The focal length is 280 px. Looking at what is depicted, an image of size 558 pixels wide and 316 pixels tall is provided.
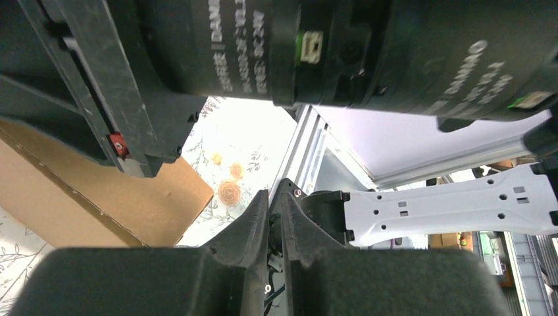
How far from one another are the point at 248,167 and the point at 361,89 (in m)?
0.40

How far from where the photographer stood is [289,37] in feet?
0.21

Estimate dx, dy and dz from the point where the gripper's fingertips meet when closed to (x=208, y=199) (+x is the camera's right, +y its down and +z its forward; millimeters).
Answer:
(-44, 6, 32)

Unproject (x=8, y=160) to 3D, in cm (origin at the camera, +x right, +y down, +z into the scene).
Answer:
(-13.7, 0.0, 14.1)

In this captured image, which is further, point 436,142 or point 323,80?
point 436,142

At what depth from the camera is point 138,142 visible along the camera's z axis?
0.272 ft

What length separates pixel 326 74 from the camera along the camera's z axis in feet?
0.23

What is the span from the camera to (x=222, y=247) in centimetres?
7.6

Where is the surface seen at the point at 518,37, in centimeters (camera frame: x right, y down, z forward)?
(5.1, -2.7, 6.0)

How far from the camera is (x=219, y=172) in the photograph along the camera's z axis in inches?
16.75

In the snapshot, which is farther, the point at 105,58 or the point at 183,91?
the point at 183,91

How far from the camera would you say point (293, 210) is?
0.365ft

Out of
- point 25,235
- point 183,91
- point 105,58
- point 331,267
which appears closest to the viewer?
point 331,267

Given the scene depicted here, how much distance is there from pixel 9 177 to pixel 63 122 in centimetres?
9.2

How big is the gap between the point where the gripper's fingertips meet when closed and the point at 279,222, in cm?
30.1

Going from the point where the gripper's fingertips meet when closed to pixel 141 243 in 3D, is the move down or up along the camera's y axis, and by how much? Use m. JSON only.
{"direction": "down", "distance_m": 0.024}

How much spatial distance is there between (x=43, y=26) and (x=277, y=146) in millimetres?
469

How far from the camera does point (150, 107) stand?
7.5cm

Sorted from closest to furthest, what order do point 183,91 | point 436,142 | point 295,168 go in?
point 183,91
point 295,168
point 436,142

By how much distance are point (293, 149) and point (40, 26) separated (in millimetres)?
505

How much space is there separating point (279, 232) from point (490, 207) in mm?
264

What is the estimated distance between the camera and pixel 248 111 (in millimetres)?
509

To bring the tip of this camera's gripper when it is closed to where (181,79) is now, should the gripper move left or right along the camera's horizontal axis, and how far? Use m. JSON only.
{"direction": "left", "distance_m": 0.025}

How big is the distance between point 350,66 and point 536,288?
406.3 cm

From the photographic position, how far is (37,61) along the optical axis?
0.09 metres

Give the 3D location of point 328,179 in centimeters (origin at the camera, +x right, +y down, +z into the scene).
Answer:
(10.4, 4.0, 61.0)

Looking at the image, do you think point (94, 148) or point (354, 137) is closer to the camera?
point (94, 148)
